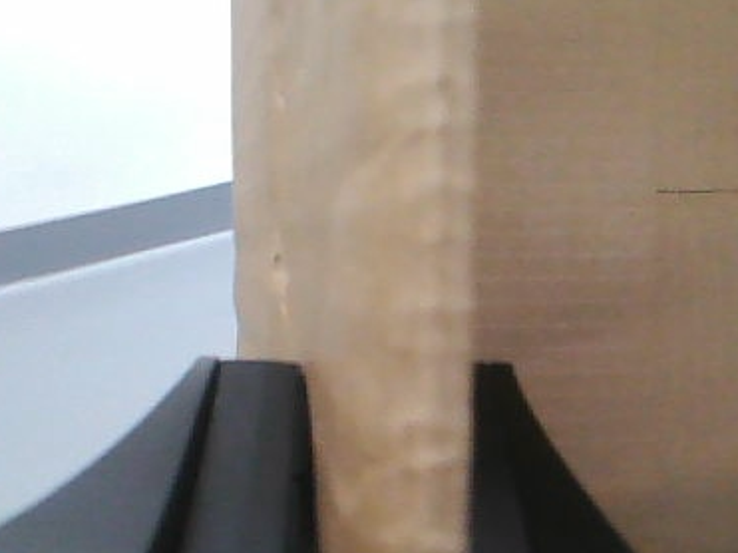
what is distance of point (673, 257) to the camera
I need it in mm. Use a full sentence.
From the viewpoint of this photo, point (673, 257) is 334 mm away.

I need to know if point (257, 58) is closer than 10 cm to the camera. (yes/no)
no

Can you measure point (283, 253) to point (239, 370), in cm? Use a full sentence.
Measured in 3D, the distance from point (283, 253) to point (239, 370) is 2.9 cm.

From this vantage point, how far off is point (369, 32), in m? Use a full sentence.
Looking through the camera, point (369, 32) is about 0.079 m away.

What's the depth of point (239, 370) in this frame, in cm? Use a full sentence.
The z-distance from the camera to point (239, 370) is 10.9 cm.

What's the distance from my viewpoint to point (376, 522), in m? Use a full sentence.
The depth of point (376, 522) is 0.080 m.

